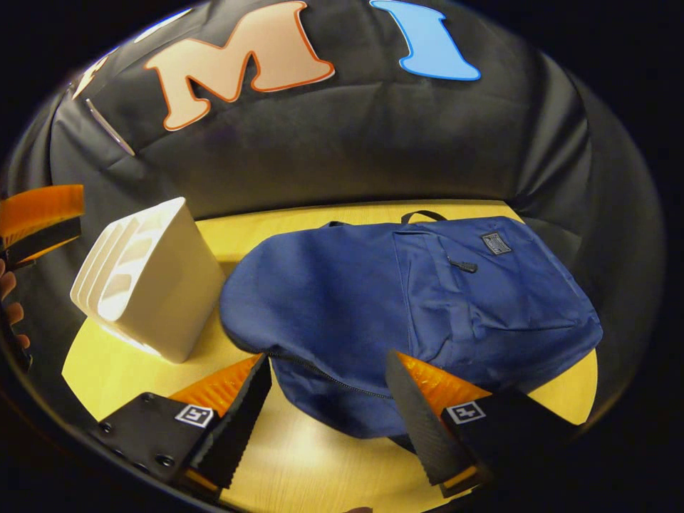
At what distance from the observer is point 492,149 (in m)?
0.346

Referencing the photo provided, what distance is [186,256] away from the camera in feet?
0.886

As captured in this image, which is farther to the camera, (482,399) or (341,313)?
(341,313)

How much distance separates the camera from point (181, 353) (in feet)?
0.801

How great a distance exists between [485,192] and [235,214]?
2.104 ft

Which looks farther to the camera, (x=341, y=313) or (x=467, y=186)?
(x=467, y=186)

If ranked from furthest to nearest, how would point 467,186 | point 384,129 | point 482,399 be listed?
point 467,186, point 384,129, point 482,399

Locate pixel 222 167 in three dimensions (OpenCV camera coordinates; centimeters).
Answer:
(-25.9, -22.5, 41.5)

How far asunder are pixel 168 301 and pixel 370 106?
465mm

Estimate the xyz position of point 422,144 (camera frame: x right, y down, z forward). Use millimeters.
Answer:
(158, -242, 367)

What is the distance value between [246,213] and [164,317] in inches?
15.58

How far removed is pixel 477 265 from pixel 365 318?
0.161 m

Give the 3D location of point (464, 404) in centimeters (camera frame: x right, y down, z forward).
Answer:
(5.3, 6.9, 6.5)

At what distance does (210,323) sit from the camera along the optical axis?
0.306m

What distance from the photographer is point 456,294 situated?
22.4 centimetres

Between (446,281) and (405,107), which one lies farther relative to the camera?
(405,107)

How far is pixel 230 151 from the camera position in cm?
38.2

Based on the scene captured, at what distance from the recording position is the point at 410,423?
0.078m

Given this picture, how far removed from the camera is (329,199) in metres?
0.506

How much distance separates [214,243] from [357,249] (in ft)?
1.237

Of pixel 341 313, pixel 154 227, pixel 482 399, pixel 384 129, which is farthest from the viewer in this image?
pixel 384 129

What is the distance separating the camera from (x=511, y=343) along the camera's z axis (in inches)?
6.81

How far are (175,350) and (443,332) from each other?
346 mm
